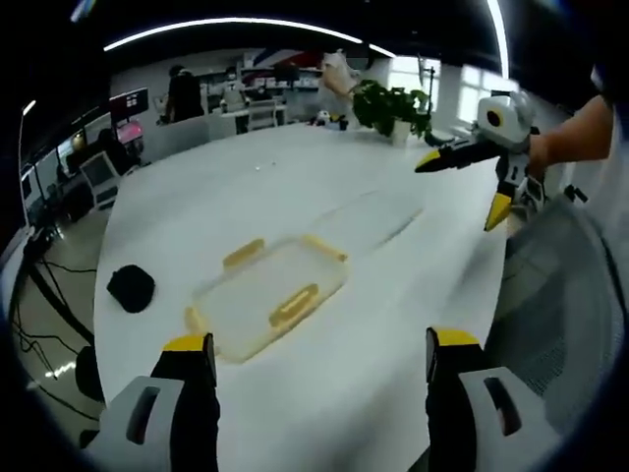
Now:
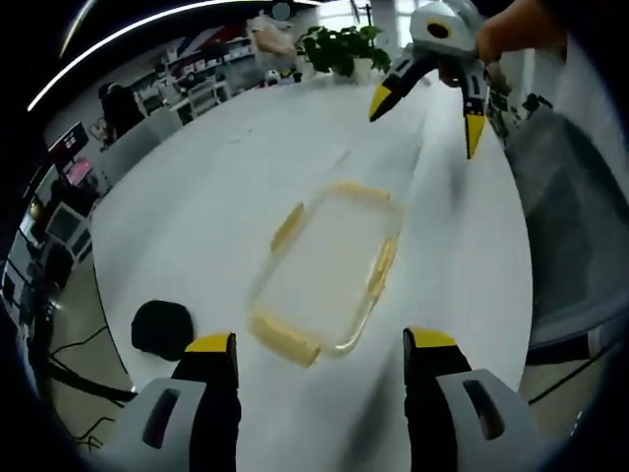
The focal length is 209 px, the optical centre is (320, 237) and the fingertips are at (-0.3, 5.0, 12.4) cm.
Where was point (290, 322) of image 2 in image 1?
[212, 322]
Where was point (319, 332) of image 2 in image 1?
[227, 339]
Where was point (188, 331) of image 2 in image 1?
[148, 297]
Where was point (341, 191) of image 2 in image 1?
[306, 241]
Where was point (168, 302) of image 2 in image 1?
[143, 271]
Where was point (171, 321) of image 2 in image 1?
[139, 285]
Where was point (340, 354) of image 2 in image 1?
[233, 361]
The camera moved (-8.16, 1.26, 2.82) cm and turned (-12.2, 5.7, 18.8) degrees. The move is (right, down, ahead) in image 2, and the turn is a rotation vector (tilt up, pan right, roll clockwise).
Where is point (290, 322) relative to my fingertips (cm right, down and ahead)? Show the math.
In image 1: (212, 322)
Lens distortion: too large to triangulate
Depth ≈ 17.5 cm
Right of the camera ≈ -2.6 cm
Down from the camera ≈ 7.6 cm
From the fingertips = (right, down, depth) - fingertips = (-2.6, 7.6, 17.5) - (-0.3, 5.0, 12.4) = (-2.3, 2.6, 5.1) cm
Between the fingers? no
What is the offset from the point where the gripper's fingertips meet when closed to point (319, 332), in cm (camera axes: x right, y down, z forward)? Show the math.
In image 1: (227, 339)
Lens distortion: too large to triangulate
Depth ≈ 16.6 cm
Right of the camera ≈ 0.0 cm
Down from the camera ≈ 8.2 cm
From the fingertips = (right, down, depth) - fingertips = (0.0, 8.2, 16.6) - (-0.3, 5.0, 12.4) = (0.3, 3.2, 4.2) cm
Between the fingers? no
